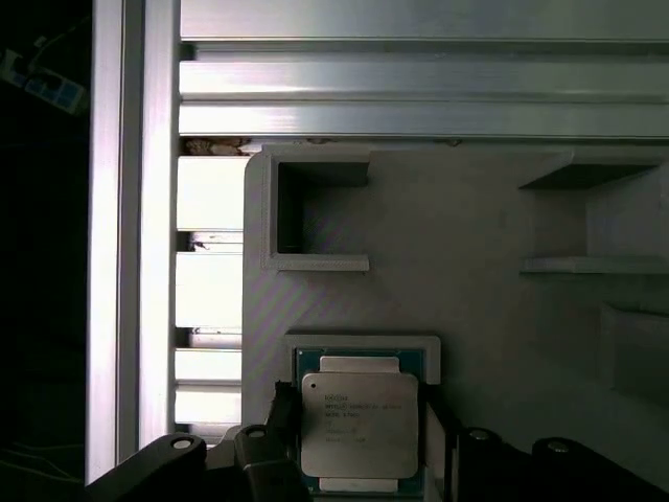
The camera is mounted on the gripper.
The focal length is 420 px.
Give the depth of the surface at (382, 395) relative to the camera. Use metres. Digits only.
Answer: 0.146
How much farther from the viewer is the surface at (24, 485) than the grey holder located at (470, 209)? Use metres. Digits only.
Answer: 0.854
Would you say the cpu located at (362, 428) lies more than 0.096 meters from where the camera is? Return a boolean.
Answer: true
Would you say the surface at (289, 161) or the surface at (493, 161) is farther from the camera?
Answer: surface at (493, 161)
